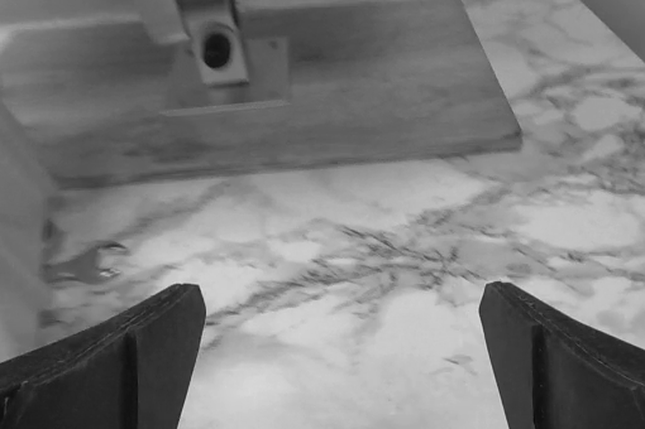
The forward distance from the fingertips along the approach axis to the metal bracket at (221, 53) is 10.1 inches.
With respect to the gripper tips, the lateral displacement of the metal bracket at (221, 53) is 3.8 inches to the left.
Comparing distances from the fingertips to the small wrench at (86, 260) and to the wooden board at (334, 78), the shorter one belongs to the small wrench.
